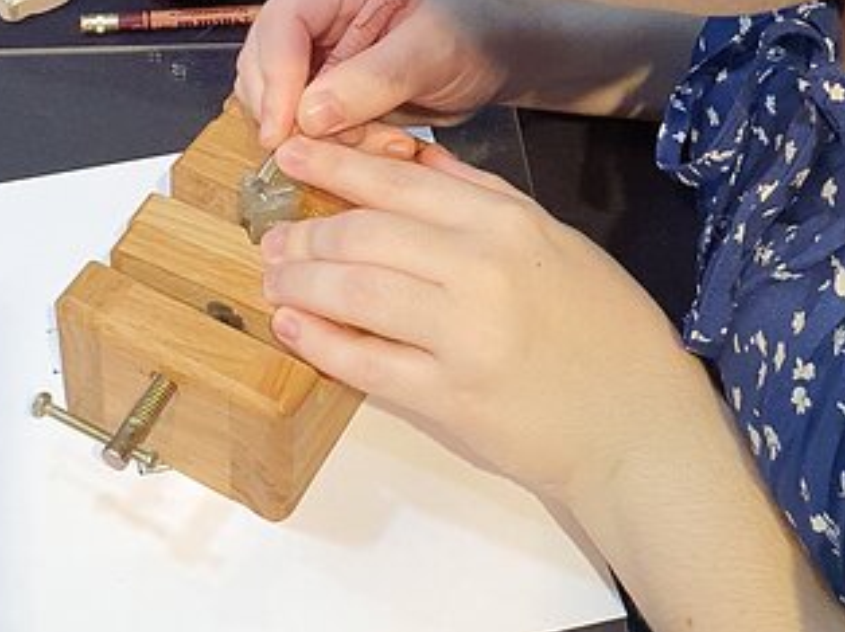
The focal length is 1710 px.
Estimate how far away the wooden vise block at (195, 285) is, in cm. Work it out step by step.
Endpoints: (234, 101), (35, 416)
Real size ≈ 13.0 cm
Size in the image = √((234 − 35)² + (416 − 101)²) = 373 px
Depth = focal length × real size / size in the image = 1710 × 13.0 / 373 = 59.6 cm
